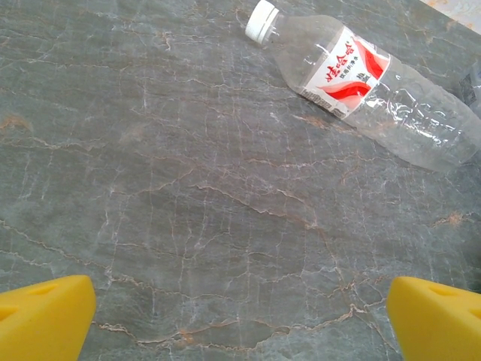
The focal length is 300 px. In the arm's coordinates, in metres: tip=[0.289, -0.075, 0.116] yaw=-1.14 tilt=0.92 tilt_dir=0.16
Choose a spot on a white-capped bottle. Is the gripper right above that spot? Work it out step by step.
White-capped bottle: pixel (328, 64)
Spot straight below the gripper: (186, 302)
Gap right in the image ≈ 0.093 m
Gap up in the image ≈ 0.176 m
Image right, in the arm's axes = (cos(yaw), sin(yaw)) = (cos(-1.14), sin(-1.14)) = (0.418, -0.909)
Image up, in the arm's axes = (-sin(yaw), cos(yaw)) = (0.909, 0.418)
Move = gap right × image right + gap up × image up = 0.093 × (0.418, -0.909) + 0.176 × (0.909, 0.418) = (0.199, -0.011) m
Goal = tip + move = (0.289, -0.075) + (0.199, -0.011) = (0.488, -0.086) m
Distance to move = √(0.199² + (-0.011)²) = 0.199 m
Lined up (within 0.02 m)? 0.199 ≥ 0.02, so no
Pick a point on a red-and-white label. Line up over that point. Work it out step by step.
Red-and-white label: pixel (355, 68)
Spot straight below the gripper: (186, 302)
Gap right in the image ≈ 0.113 m
Gap up in the image ≈ 0.172 m
Image right, in the arm's axes = (cos(yaw), sin(yaw)) = (cos(-1.14), sin(-1.14)) = (0.418, -0.909)
Image up, in the arm's axes = (-sin(yaw), cos(yaw)) = (0.909, 0.418)
Move = gap right × image right + gap up × image up = 0.113 × (0.418, -0.909) + 0.172 × (0.909, 0.418) = (0.204, -0.031) m
Goal = tip + move = (0.289, -0.075) + (0.204, -0.031) = (0.493, -0.106) m
Distance to move = √(0.204² + (-0.031)²) = 0.206 m
Lined up to begin with (within 0.02 m)? 0.206 ≥ 0.02, so no
